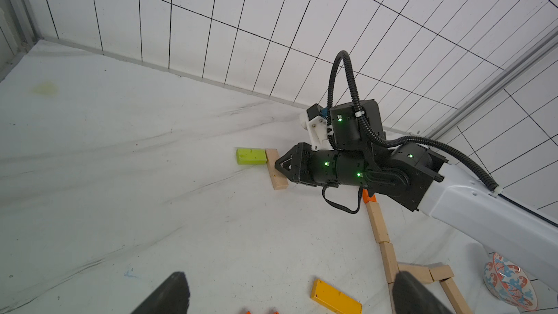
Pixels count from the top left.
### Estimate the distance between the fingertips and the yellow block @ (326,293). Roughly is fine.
35 cm in a straight line.

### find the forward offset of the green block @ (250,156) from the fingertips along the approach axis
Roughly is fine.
The green block @ (250,156) is 36 cm ahead.

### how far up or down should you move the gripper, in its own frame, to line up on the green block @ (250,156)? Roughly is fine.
It's 14 cm down.

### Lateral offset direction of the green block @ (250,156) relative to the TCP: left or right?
Left.

